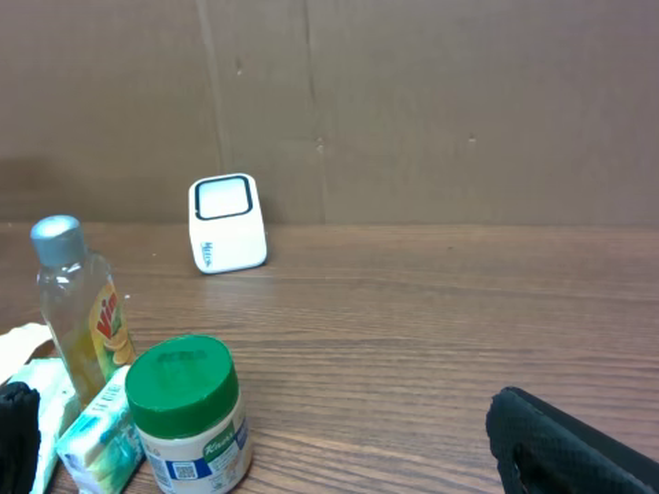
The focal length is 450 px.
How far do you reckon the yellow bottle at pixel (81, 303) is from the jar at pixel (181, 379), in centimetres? Around 10 cm.
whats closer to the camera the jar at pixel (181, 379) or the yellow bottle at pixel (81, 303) The jar, I think.
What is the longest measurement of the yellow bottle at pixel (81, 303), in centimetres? I'd say 12 cm.
